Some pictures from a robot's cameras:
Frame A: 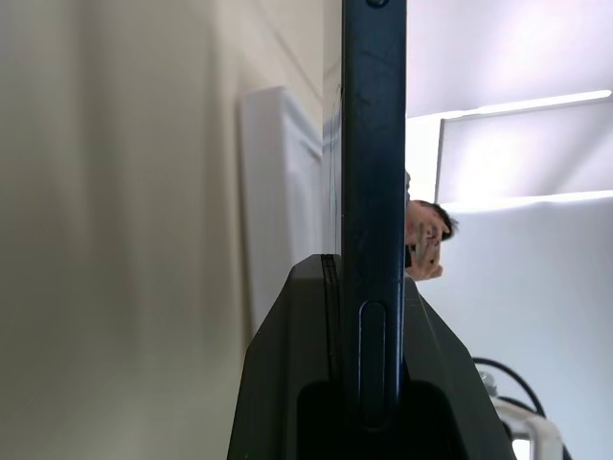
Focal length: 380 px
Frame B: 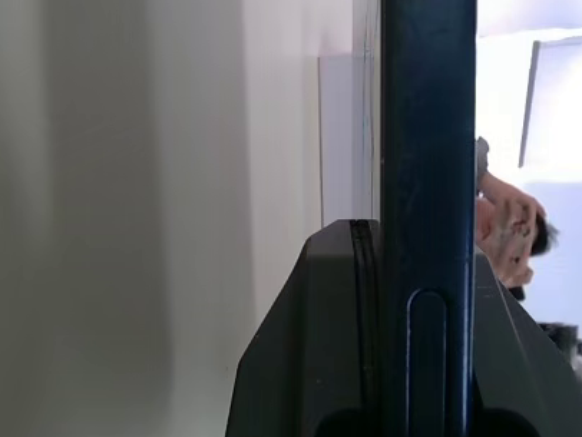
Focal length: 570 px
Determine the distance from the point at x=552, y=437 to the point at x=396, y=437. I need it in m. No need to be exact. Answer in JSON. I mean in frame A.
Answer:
{"result_m": 0.18}
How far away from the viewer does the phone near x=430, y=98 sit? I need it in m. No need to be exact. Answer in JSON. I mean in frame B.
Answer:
{"result_m": 0.06}
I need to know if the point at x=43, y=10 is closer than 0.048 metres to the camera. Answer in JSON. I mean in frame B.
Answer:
{"result": false}
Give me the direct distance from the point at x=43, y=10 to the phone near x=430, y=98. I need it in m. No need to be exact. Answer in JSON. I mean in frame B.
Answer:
{"result_m": 0.06}
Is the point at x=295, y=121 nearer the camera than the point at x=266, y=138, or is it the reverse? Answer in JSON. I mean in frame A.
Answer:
{"result": "point at x=266, y=138"}
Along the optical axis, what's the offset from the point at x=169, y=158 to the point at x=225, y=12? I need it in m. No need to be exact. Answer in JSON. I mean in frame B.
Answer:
{"result_m": 0.02}
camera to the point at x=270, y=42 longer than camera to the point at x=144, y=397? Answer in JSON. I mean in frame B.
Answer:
{"result": true}
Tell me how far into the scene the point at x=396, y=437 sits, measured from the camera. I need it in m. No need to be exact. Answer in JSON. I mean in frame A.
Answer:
{"result_m": 0.06}
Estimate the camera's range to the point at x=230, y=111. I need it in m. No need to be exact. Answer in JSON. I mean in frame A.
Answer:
{"result_m": 0.17}
